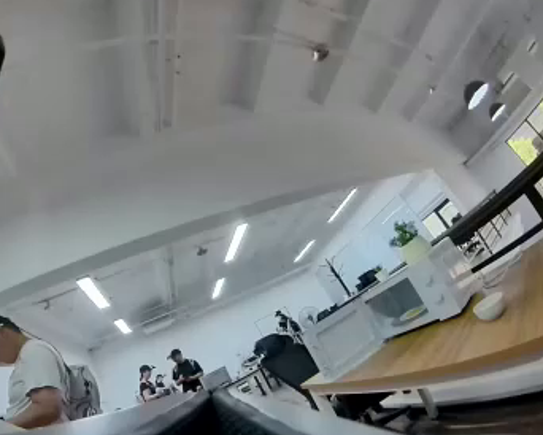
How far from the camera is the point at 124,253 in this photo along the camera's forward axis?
159.8 centimetres

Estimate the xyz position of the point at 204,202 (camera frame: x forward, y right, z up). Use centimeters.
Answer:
(202.4, -57.0, 14.2)

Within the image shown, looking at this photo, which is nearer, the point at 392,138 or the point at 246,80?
the point at 246,80

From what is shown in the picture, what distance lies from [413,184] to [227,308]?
5316mm

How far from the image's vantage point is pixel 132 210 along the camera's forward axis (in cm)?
174.7

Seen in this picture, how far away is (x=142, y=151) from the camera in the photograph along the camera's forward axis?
2.163 meters

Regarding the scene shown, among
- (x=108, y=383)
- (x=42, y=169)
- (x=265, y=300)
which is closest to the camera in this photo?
(x=42, y=169)

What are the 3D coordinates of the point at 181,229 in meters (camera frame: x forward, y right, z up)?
(1.846, -0.716, -0.080)

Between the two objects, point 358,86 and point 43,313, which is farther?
point 358,86

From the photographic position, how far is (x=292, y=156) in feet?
9.401

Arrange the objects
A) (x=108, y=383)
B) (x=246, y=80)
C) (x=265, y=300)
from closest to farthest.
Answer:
(x=246, y=80) < (x=108, y=383) < (x=265, y=300)

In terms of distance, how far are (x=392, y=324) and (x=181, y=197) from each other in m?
1.772

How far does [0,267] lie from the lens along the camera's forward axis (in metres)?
1.073

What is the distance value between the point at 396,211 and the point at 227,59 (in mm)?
4635

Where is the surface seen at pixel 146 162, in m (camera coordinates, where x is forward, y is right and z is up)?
(2.099, -1.145, 0.566)

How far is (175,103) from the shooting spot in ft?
7.449

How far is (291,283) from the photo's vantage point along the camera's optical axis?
21.483 feet

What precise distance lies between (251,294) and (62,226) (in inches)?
202.93

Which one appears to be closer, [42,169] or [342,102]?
[42,169]

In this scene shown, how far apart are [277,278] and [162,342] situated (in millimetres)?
3480

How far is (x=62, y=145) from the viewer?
1827 millimetres

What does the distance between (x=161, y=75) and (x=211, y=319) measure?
5176 mm

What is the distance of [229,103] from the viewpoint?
3037 mm
